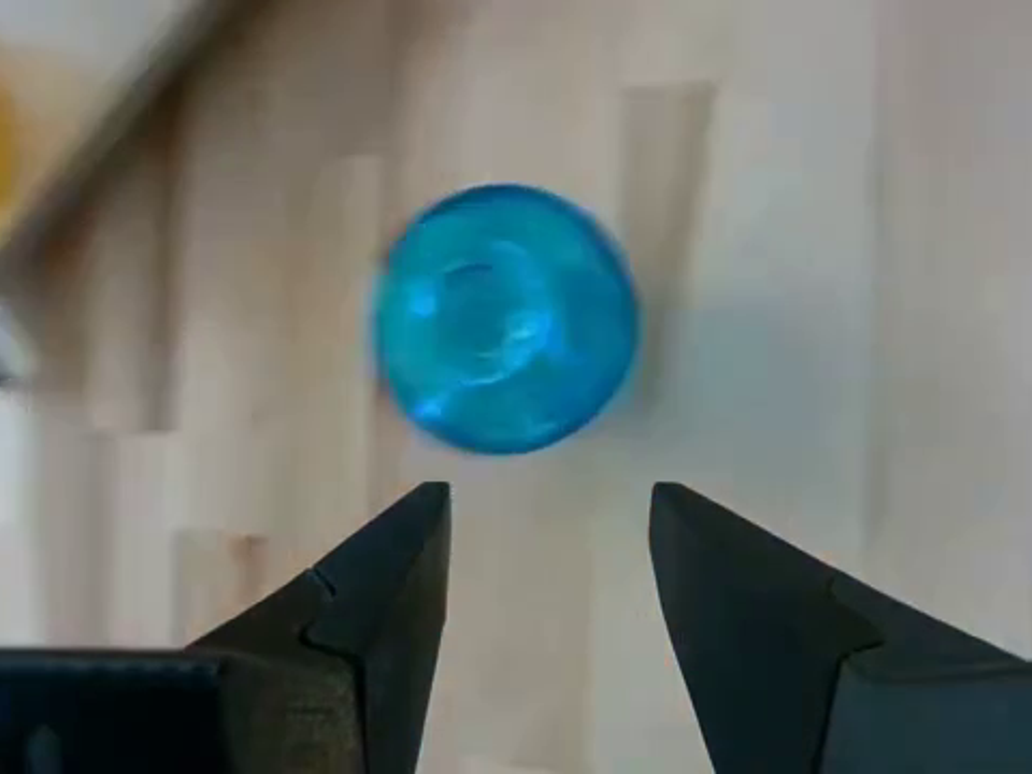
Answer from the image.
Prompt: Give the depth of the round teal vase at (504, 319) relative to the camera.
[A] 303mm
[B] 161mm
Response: [B] 161mm

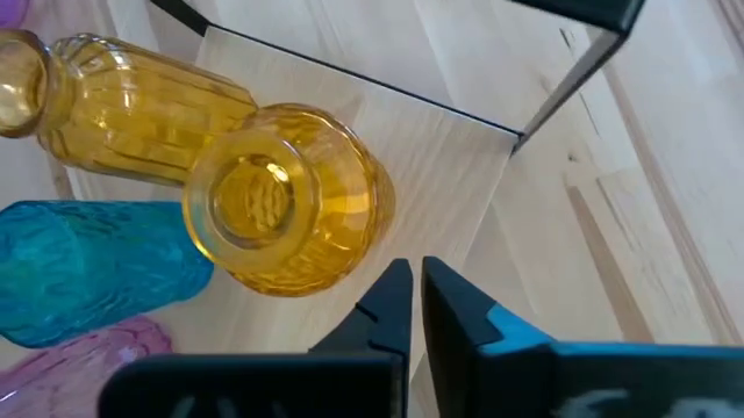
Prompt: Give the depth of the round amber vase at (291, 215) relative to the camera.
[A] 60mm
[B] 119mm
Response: [B] 119mm

